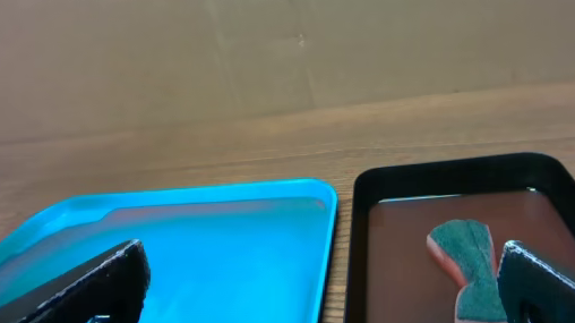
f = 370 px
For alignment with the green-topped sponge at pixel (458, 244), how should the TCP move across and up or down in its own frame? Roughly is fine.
The gripper should go 11cm right and 13cm down.
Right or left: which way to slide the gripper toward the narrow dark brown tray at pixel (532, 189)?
My answer: right.
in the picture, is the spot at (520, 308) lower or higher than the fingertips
In the picture, the spot at (520, 308) appears lower than the fingertips.
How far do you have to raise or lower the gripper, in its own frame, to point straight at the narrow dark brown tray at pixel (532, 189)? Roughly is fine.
Go 13cm down.
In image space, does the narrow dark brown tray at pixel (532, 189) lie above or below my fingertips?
In the photo, the narrow dark brown tray at pixel (532, 189) is above the fingertips.
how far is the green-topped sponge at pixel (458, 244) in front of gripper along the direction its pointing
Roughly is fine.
Still 15cm.
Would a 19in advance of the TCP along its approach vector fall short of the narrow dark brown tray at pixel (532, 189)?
no
